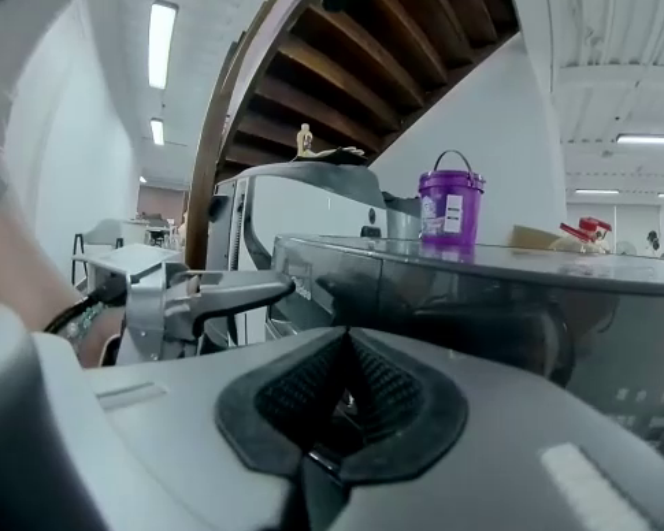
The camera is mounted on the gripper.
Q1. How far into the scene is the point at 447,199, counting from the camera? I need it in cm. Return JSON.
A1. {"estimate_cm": 39.4}

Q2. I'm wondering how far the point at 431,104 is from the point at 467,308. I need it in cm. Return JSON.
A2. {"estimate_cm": 182.7}

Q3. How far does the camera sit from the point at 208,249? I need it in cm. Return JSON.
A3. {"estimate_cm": 81.0}

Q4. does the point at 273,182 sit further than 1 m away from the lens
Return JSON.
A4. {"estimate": false}

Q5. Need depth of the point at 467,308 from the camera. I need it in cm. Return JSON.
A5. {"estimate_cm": 10.4}

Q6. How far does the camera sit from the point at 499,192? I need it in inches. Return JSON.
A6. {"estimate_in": 41.8}

